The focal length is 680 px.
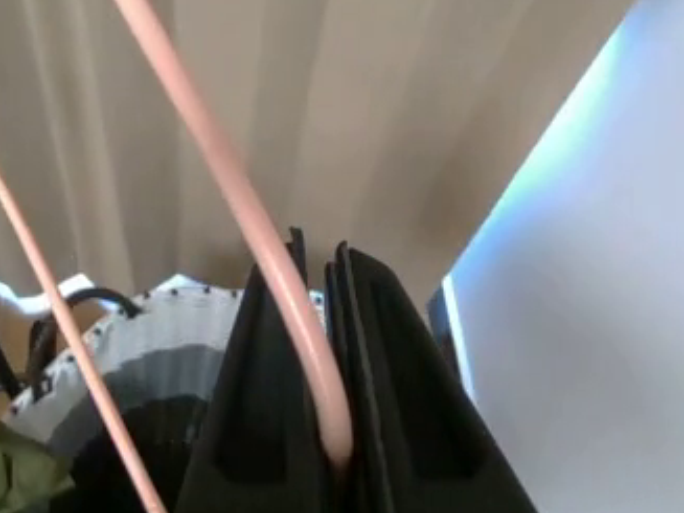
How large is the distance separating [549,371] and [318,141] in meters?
0.450

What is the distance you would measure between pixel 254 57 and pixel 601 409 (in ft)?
1.938

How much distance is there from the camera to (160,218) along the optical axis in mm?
1070

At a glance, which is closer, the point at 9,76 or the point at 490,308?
the point at 9,76

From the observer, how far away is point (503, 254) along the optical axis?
3.457ft

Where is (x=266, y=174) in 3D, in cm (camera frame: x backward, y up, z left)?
(-103.2, 12.2, 11.4)

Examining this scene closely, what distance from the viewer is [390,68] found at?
915 mm

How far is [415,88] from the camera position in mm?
950

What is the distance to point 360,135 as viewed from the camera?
101.5cm

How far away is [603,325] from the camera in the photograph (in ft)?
2.689

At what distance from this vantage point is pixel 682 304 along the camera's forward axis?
0.710m

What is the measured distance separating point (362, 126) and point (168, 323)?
0.407 m

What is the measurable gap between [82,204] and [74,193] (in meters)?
0.026

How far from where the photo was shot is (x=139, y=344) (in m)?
0.800

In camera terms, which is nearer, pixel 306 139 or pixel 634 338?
pixel 634 338

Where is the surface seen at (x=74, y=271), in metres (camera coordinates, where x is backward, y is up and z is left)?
(-1.161, -0.025, 0.470)

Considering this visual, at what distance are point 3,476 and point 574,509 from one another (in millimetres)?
674

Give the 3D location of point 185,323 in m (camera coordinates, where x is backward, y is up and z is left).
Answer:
(-0.821, -0.082, 0.192)

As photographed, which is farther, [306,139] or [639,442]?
[306,139]

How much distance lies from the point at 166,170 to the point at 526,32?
20.05 inches

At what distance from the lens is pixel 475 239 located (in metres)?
1.126
